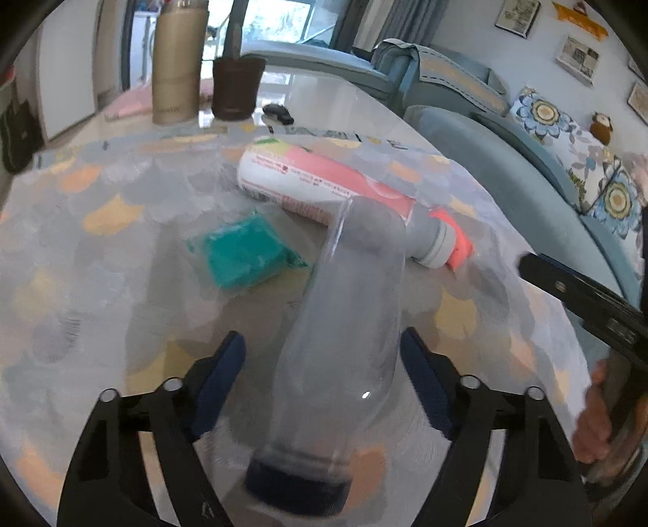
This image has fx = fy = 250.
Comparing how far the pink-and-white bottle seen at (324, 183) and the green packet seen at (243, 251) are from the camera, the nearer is the green packet.
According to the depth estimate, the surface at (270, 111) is 12in from the camera.
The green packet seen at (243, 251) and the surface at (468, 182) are 15in apart.
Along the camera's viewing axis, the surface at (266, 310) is 5in out.
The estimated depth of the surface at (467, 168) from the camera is 27in.
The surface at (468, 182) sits 14in from the camera.
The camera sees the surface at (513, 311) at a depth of 8in.
